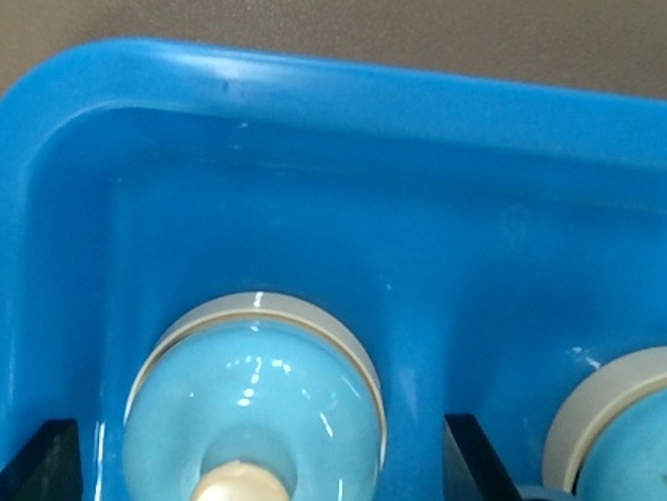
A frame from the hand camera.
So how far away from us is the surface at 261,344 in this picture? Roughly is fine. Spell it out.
five inches
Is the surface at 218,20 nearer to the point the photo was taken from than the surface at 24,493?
no
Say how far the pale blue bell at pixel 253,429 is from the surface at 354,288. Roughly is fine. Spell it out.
two inches
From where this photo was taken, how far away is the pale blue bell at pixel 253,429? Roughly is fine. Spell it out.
five inches
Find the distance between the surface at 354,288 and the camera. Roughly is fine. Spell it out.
six inches
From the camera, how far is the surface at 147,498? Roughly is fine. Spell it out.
five inches
